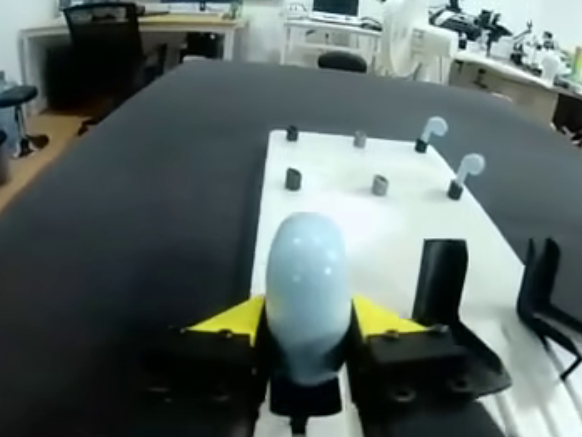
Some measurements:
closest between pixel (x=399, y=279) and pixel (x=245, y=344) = pixel (x=245, y=344)
